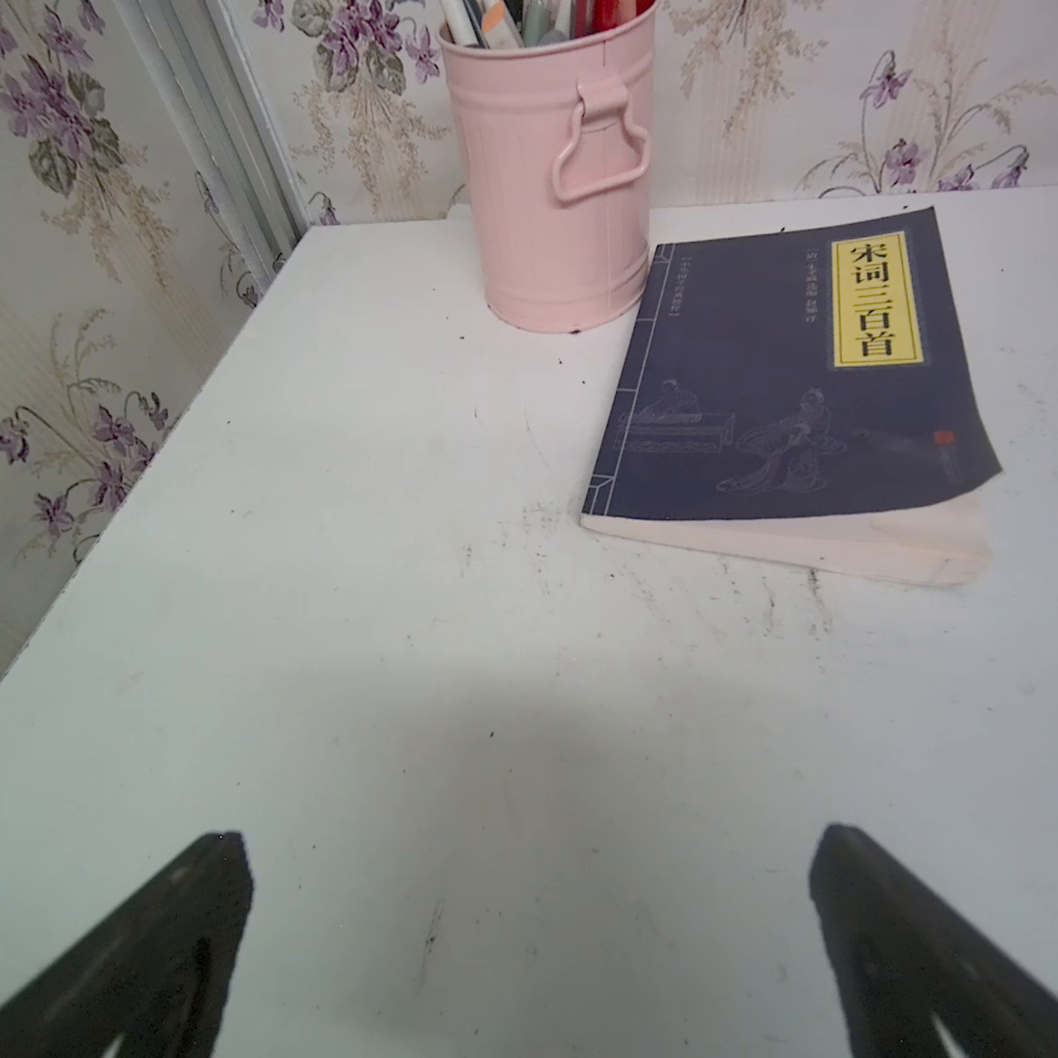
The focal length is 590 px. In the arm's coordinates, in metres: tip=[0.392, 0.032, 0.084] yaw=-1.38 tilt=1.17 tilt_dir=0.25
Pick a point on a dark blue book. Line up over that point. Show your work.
Dark blue book: at (793, 443)
Spot straight below the gripper: (574, 933)
Error right in the image: about 0.091 m
Error up in the image: about 0.144 m
Image right, in the arm's axes = (cos(yaw), sin(yaw)) = (cos(-1.38), sin(-1.38)) = (0.190, -0.982)
Image up, in the arm's axes = (-sin(yaw), cos(yaw)) = (0.982, 0.190)
Move = error right * image right + error up * image up = 0.091 * (0.190, -0.982) + 0.144 * (0.982, 0.190) = (0.159, -0.062) m
Goal = tip + move = (0.392, 0.032) + (0.159, -0.062) = (0.551, -0.030) m
Distance to move = sqrt(0.159^2 + (-0.062)^2) = 0.171 m
Already lined up (within 0.02 m)? 0.171 >= 0.02, so no
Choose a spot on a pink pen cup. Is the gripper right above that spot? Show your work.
Pink pen cup: at (552, 108)
Spot straight below the gripper: (574, 933)
Error right in the image: about 0.010 m, after correcting for the viewing angle (in raw pixels, the point is left of the landing spot)
Error up in the image: about 0.252 m
Image right, in the arm's axes = (cos(yaw), sin(yaw)) = (cos(-1.38), sin(-1.38)) = (0.190, -0.982)
Image up, in the arm's axes = (-sin(yaw), cos(yaw)) = (0.982, 0.190)
Move = error right * image right + error up * image up = 0.010 * (0.190, -0.982) + 0.252 * (0.982, 0.190) = (0.249, 0.038) m
Goal = tip + move = (0.392, 0.032) + (0.249, 0.038) = (0.641, 0.070) m
Distance to move = sqrt(0.249^2 + 0.038^2) = 0.252 m
Lined up (within 0.02 m)? 0.252 >= 0.02, so no
